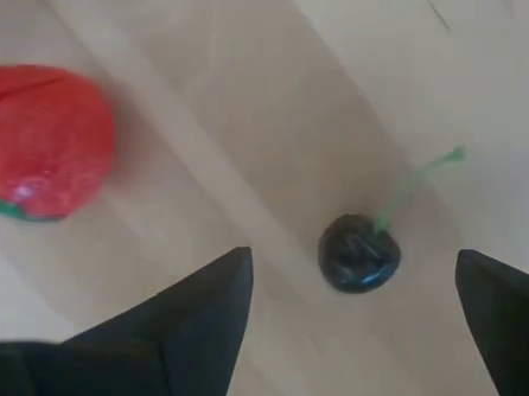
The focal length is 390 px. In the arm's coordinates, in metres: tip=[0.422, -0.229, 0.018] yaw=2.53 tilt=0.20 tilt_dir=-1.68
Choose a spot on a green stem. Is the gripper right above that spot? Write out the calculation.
Green stem: pixel (405, 192)
Going straight down, the gripper lands at: (355, 272)
Offset right in the picture ≈ 0.014 m
Offset up in the picture ≈ 0.021 m
Picture right, in the arm's axes = (cos(yaw), sin(yaw)) = (cos(2.53), sin(2.53)) = (-0.819, 0.574)
Picture up, in the arm's axes = (-sin(yaw), cos(yaw)) = (-0.574, -0.819)
Move = offset right × picture right + offset up × picture up = 0.014 × (-0.819, 0.574) + 0.021 × (-0.574, -0.819) = (-0.024, -0.009) m
Target = tip + move = (0.422, -0.229) + (-0.024, -0.009) = (0.398, -0.238) m
Distance to move = √((-0.024)² + (-0.009)²) = 0.026 m
Lined up (within 0.02 m)? 0.026 ≥ 0.02, so no
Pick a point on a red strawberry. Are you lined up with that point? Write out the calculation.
Red strawberry: pixel (23, 140)
Going straight down, the gripper lands at: (355, 272)
Offset right in the picture ≈ -0.083 m
Offset up in the picture ≈ 0.037 m
Picture right, in the arm's axes = (cos(yaw), sin(yaw)) = (cos(2.53), sin(2.53)) = (-0.819, 0.574)
Picture up, in the arm's axes = (-sin(yaw), cos(yaw)) = (-0.574, -0.819)
Move = offset right × picture right + offset up × picture up = -0.083 × (-0.819, 0.574) + 0.037 × (-0.574, -0.819) = (0.047, -0.078) m
Target = tip + move = (0.422, -0.229) + (0.047, -0.078) = (0.469, -0.307) m
Distance to move = √(0.047² + (-0.078)²) = 0.091 m
Lined up (within 0.02 m)? 0.091 ≥ 0.02, so no
